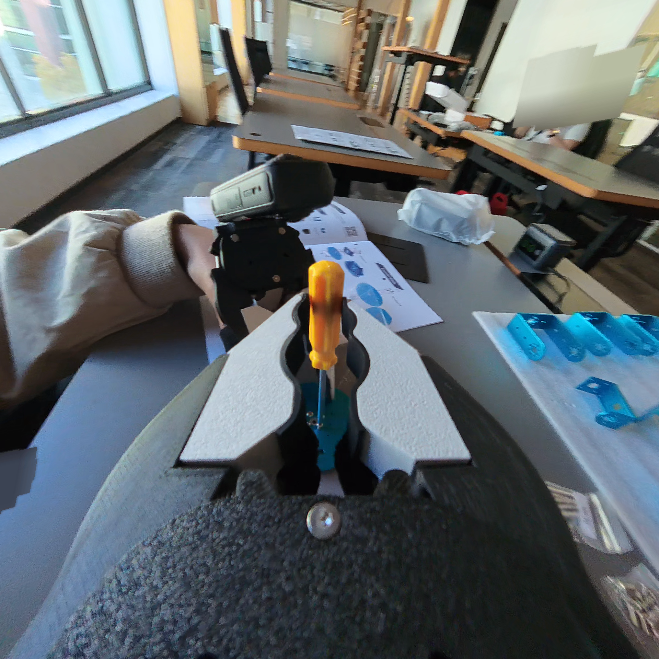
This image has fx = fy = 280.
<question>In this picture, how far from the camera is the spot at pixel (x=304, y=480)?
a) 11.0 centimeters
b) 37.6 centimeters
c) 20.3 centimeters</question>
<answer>c) 20.3 centimeters</answer>
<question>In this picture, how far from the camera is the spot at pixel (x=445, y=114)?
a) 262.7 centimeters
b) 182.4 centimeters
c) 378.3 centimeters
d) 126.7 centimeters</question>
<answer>a) 262.7 centimeters</answer>
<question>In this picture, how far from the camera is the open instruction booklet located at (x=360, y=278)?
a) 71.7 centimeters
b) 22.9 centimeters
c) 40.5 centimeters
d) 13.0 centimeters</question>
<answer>c) 40.5 centimeters</answer>
